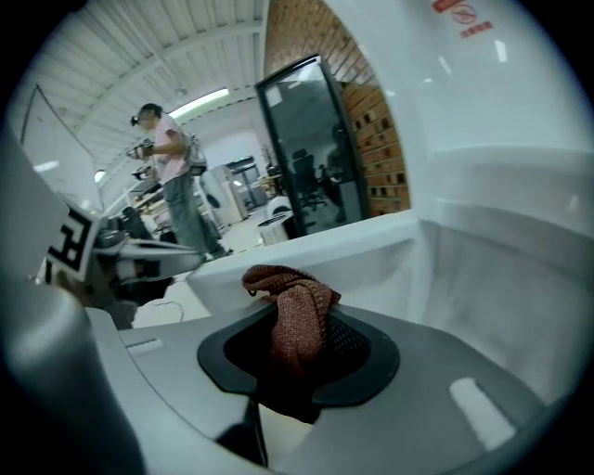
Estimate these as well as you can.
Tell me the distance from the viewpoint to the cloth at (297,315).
83 mm

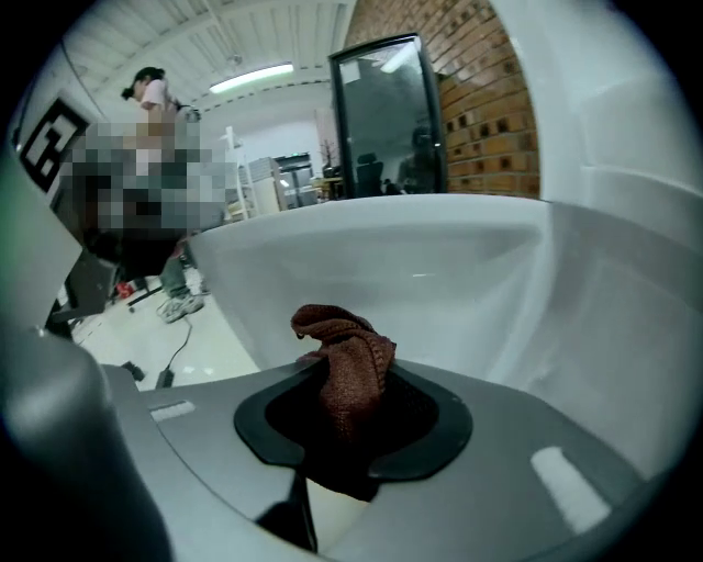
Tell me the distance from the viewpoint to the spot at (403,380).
69 mm

